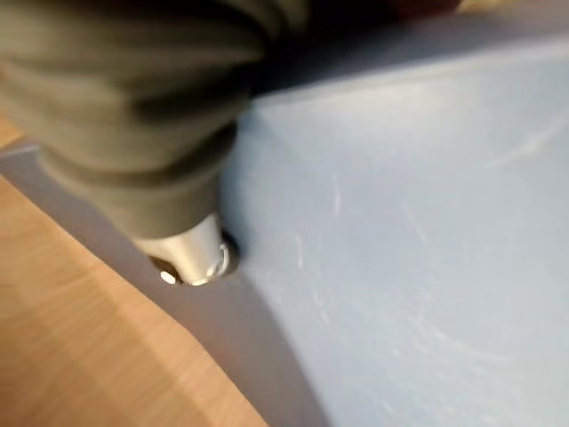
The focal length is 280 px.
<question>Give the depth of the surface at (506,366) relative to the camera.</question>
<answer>7.7 centimetres</answer>
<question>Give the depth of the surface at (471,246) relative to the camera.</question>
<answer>6.2 centimetres</answer>
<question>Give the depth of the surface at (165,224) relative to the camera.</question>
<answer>8.6 centimetres</answer>
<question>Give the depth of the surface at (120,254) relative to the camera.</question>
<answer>22.3 centimetres</answer>
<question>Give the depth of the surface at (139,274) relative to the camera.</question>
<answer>21.5 centimetres</answer>
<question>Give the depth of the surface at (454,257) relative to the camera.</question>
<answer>6.5 centimetres</answer>
